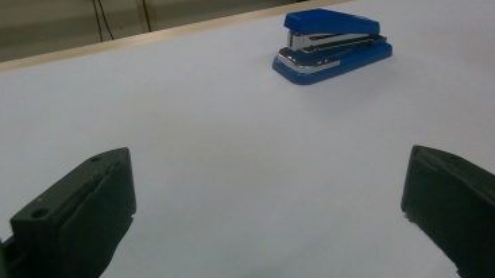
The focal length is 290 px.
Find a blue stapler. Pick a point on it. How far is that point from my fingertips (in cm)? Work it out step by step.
Where the fingertips would meet: pixel (263, 160), depth ≈ 11.4 cm
Blue stapler: pixel (336, 42), depth ≈ 29.7 cm
Ahead = object depth − fingertip depth = 29.7 − 11.4 = 18.3 cm
Right of the fingertips ≈ 8.9 cm
Down from the fingertips ≈ -10.7 cm
Straight-line distance = √(ahead² + right² + down²) = √(18.3² + 8.9² + (-10.7)²) = 23.0 cm
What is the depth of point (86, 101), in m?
0.273
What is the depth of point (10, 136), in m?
0.237
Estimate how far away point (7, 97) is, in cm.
28.4
